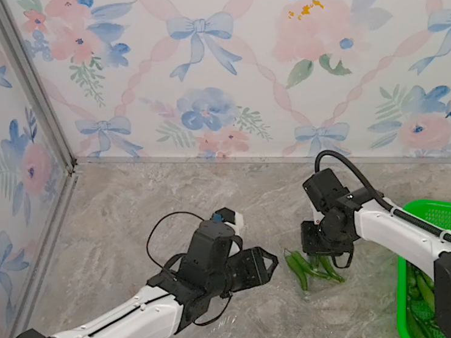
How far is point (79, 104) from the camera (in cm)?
112.5
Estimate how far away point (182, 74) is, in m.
1.069
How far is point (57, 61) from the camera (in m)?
1.031
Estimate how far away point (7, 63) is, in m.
0.989
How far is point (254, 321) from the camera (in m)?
0.946
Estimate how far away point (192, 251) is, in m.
0.679
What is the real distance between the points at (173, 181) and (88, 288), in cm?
34.9
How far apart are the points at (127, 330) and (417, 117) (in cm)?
91.7
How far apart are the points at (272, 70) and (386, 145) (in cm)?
39.1
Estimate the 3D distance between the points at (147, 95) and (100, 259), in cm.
40.9
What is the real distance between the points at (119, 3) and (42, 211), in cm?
55.2
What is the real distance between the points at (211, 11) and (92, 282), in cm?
63.6
